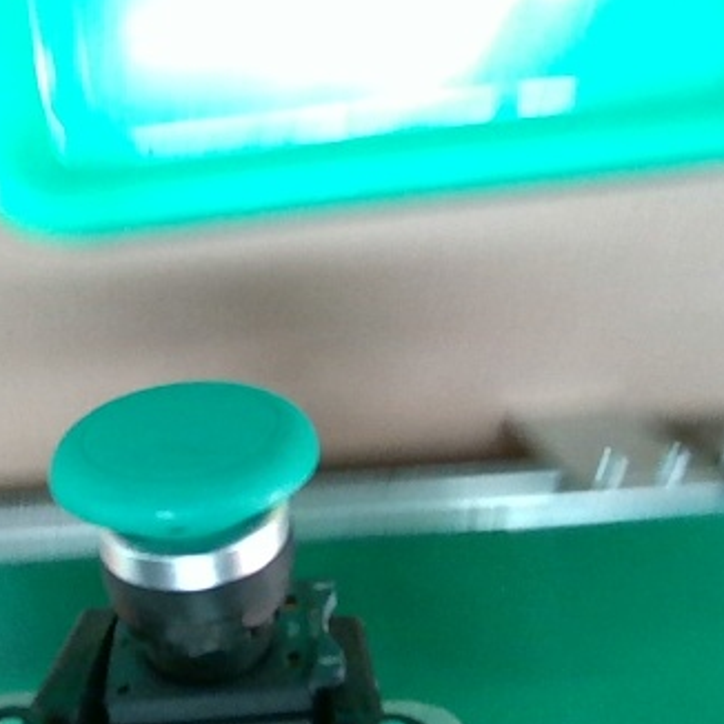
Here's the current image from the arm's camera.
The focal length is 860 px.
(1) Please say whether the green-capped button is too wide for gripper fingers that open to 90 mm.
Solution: no
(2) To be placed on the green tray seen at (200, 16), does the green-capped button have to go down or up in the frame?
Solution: up
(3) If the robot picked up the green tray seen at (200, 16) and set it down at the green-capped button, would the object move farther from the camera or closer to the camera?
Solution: closer
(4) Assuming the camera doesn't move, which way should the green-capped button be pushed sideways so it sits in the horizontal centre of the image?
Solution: right
